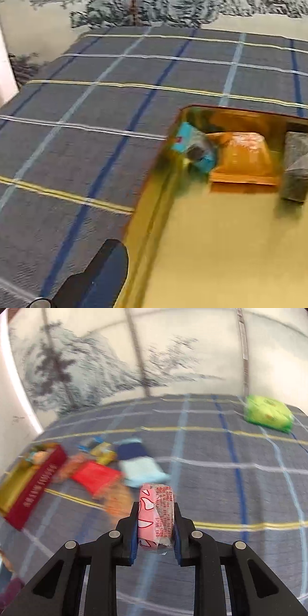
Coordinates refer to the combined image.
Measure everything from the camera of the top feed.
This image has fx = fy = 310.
Input: distance from camera to the small blue-wrapped sweet at (193, 147)?
1: 63.1 centimetres
2: 29.4 centimetres
3: 135.3 centimetres
Output: 2
Input: Along the viewing direction, how far away is the orange packet at (246, 158)?
1: 56.1 centimetres
2: 39.8 centimetres
3: 79.2 centimetres
4: 28.2 centimetres
Output: 4
Input: Figure out whether the surface at (206, 5) or the grey-black packet at (298, 166) is nearer the camera.
1: the grey-black packet at (298, 166)
2: the surface at (206, 5)
Output: 1
Input: Which sits in front relative to the camera, the surface at (297, 276) or the surface at (24, 139)?
1: the surface at (24, 139)
2: the surface at (297, 276)
Output: 2
Input: What is the depth value of the surface at (84, 153)?
1: 76.4 centimetres
2: 35.6 centimetres
Output: 2
Input: Please report the distance between the lens and the surface at (114, 160).
1: 34.1 centimetres
2: 143.9 centimetres
3: 70.0 centimetres
4: 295.8 centimetres
Output: 1
Input: Find the depth of the surface at (262, 89).
1: 9.3 centimetres
2: 90.7 centimetres
3: 19.9 centimetres
4: 42.5 centimetres
Output: 4
